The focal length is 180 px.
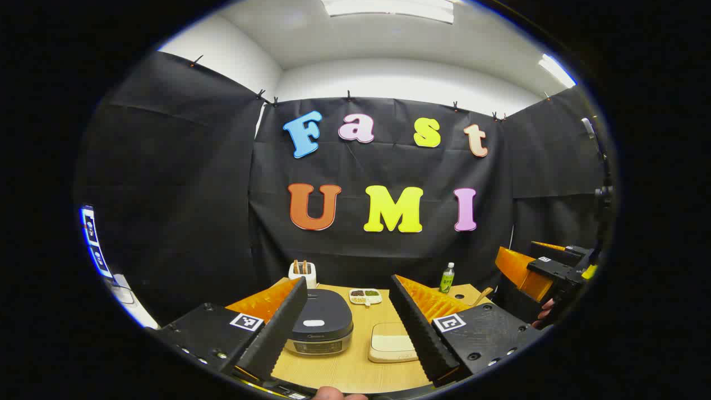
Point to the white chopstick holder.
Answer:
(303, 272)

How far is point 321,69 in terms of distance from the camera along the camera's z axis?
1.35 metres

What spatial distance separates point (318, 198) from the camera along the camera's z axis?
100.5 centimetres

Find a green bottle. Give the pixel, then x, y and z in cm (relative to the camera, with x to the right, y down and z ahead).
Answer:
(447, 277), at (42.1, 40.4, 67.3)

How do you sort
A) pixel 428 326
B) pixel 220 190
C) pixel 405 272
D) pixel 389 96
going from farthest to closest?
pixel 389 96, pixel 405 272, pixel 220 190, pixel 428 326

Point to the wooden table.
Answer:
[356, 373]

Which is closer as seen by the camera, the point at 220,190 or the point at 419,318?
the point at 419,318

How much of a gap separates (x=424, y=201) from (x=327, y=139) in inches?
27.94

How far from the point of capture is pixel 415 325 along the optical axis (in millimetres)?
76

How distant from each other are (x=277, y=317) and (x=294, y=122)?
4.088 feet

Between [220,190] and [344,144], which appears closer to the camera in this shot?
[220,190]

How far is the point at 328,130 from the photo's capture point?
104.0cm

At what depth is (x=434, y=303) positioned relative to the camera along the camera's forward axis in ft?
0.29

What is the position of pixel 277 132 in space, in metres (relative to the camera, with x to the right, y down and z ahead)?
(-0.528, -0.518, 1.054)

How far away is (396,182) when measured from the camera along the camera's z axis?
0.97 m

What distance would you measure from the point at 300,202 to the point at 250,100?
34.72 inches

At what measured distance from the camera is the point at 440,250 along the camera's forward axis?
0.91 meters

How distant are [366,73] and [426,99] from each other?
0.64 metres

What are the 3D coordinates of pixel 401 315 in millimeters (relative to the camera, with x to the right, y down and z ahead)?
(34, 94, 102)

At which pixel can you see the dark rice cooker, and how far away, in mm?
(322, 326), 295 mm

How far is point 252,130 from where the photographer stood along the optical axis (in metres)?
0.95
